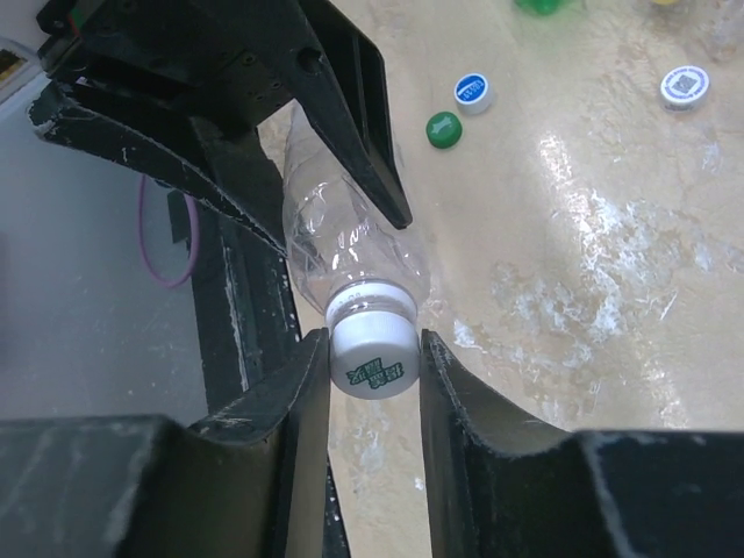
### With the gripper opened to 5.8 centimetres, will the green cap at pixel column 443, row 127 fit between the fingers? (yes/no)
Yes.

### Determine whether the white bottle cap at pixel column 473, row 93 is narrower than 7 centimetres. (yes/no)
Yes.

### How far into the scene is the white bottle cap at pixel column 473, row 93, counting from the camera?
37.9 centimetres.

